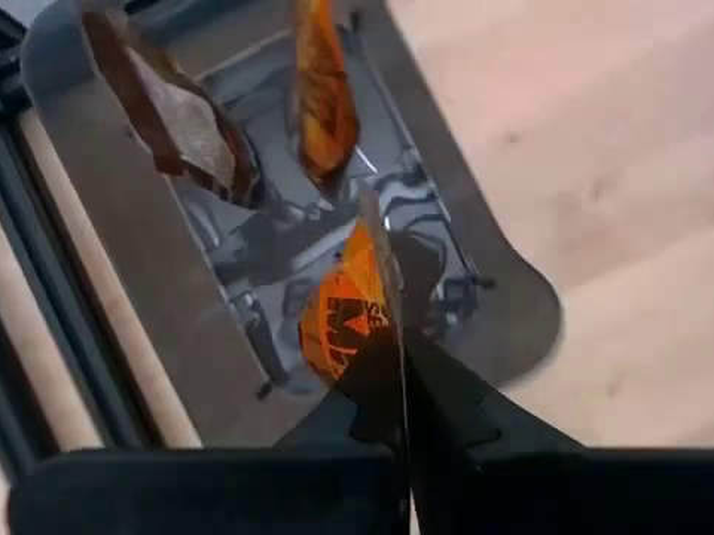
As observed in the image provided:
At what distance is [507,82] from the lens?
9.64 inches

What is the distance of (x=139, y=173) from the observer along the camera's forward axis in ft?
0.82

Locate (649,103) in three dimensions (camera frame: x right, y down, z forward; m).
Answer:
(0.147, -0.083, 0.243)

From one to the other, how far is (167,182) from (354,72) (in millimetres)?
113

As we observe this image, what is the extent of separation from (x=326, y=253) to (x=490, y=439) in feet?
0.63

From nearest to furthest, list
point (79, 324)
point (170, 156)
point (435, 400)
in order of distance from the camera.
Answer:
point (435, 400)
point (170, 156)
point (79, 324)

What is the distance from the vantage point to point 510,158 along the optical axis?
0.805 feet

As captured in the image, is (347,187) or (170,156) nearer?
(170,156)

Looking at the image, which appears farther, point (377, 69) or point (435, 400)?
point (377, 69)

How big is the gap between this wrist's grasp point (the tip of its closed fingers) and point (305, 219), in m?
0.15

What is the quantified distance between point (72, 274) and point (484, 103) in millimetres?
227

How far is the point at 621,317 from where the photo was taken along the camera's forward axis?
24.6 cm

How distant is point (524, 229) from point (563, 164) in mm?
38

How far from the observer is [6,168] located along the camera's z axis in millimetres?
238

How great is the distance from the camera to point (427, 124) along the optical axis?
0.807ft

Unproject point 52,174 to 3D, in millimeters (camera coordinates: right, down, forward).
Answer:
(-163, -50, 254)

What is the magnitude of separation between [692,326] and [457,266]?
4.83 inches

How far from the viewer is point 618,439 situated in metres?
0.25

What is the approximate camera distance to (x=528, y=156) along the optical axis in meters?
0.24

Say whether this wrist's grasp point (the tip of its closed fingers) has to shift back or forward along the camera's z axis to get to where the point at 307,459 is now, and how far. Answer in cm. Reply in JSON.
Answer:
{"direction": "back", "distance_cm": 7.4}

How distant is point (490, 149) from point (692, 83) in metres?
0.10

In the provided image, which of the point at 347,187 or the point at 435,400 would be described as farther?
the point at 347,187

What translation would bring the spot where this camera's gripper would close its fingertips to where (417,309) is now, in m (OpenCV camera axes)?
(0.023, 0.002, 0.139)

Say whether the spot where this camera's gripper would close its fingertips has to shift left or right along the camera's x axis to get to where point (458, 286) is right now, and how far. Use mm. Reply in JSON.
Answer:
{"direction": "right", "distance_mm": 44}

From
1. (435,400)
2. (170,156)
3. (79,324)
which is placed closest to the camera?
(435,400)

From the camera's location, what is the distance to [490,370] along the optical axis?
0.25 meters

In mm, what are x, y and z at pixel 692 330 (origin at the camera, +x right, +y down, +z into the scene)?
(170, 32, 245)
